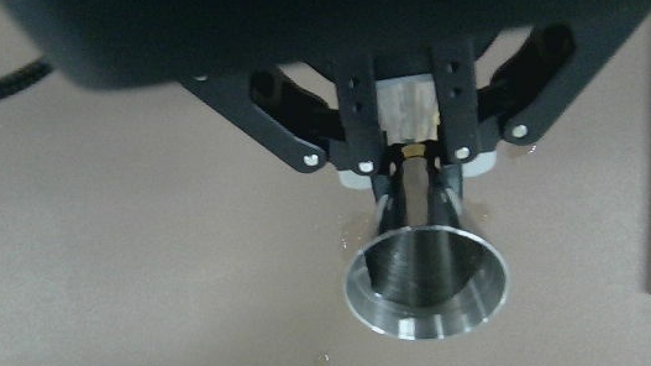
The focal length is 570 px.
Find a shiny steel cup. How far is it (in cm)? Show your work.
Pixel: (426, 280)
Opposite edges: (377, 219), (467, 332)
Apparent size = sqrt((467 - 377)**2 + (332 - 219)**2) = 144 px
True size ~ 4.7 cm
Distance = focal length * true size / apparent size = 570 * 4.7 / 144 = 18.6 cm
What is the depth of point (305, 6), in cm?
6.8
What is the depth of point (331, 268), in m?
0.401
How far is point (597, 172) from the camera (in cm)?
36.8
